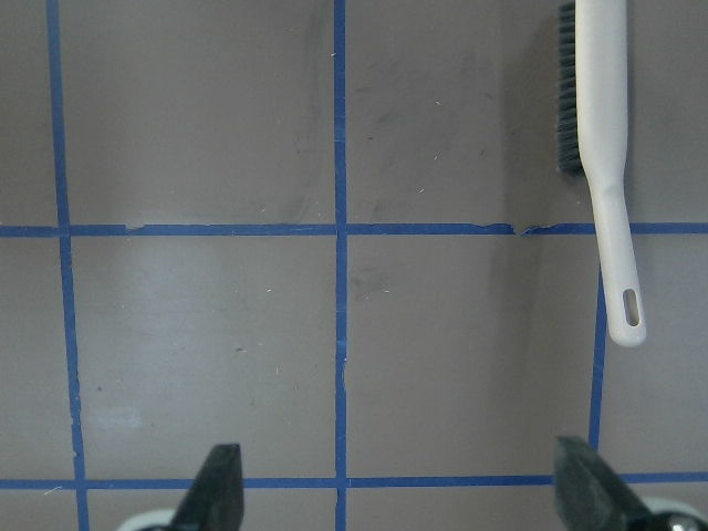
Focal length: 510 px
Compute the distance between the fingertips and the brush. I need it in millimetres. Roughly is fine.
327 mm
